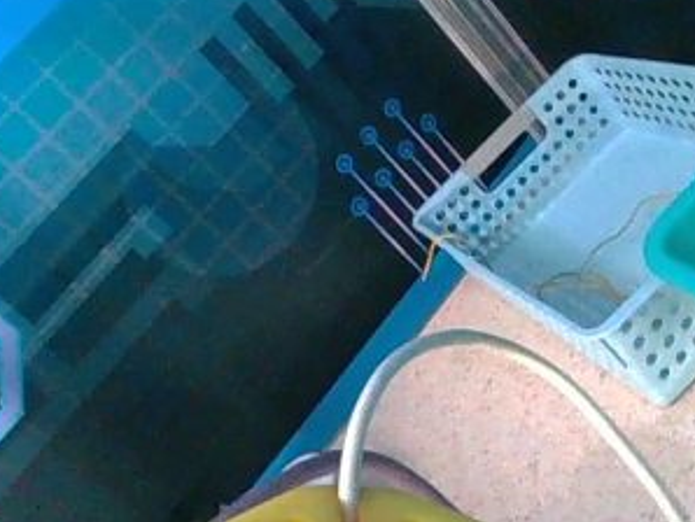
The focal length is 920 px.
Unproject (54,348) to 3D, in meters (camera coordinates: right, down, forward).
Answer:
(-0.241, 0.071, 0.754)

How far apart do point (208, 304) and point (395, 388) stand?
17.9 centimetres

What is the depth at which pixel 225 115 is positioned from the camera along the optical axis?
2.611ft

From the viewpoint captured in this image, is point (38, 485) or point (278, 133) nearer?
point (38, 485)

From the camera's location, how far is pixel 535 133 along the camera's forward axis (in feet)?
2.582

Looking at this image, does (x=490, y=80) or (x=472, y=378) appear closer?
(x=472, y=378)

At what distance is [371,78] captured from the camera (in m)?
0.855

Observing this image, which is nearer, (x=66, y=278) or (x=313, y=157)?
(x=66, y=278)

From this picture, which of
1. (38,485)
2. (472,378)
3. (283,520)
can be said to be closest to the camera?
(283,520)

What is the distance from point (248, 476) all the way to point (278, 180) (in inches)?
10.67

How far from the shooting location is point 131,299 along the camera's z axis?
0.778 meters

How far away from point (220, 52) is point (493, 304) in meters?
0.319

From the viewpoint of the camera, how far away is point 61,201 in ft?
2.437

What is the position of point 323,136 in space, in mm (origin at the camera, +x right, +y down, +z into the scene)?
(-23, -116, 840)

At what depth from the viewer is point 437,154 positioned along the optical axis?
2.944 feet

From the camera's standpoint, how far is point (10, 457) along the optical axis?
0.749m

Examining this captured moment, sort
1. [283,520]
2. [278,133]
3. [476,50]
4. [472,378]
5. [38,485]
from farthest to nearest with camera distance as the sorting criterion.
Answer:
[476,50] → [278,133] → [38,485] → [472,378] → [283,520]

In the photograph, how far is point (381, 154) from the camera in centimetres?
86.9

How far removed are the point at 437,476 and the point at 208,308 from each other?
26.1cm

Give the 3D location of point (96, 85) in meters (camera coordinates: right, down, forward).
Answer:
(-0.207, -0.146, 0.744)

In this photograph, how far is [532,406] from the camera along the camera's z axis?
2.117 feet

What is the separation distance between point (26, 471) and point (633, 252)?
0.510 m

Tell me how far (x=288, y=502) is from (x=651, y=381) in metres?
0.496
